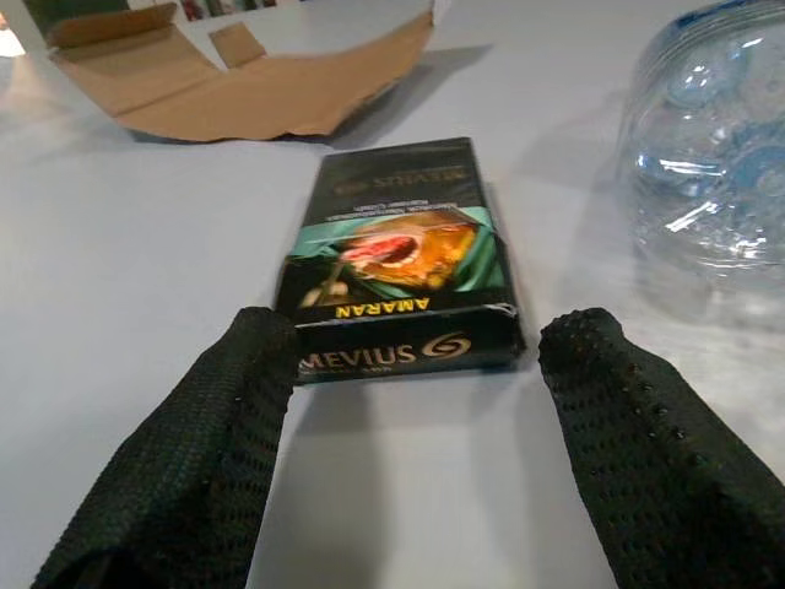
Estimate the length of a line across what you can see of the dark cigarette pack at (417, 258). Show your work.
Actual size ≈ 5.8 cm
Opposite edges: (280, 277), (504, 247)
Apparent size = √((504 - 280)² + (277 - 247)²) = 226 px
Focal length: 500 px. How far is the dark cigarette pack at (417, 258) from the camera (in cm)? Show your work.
Distance from the camera = focal length × actual size / apparent size = 500 × 5.8 / 226 = 12.8 cm
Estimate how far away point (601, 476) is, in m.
0.079
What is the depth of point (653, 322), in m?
0.125
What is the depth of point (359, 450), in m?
0.110
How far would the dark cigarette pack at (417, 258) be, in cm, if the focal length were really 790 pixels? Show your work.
Distance from the camera = focal length × actual size / apparent size = 790 × 5.8 / 226 = 20.3 cm
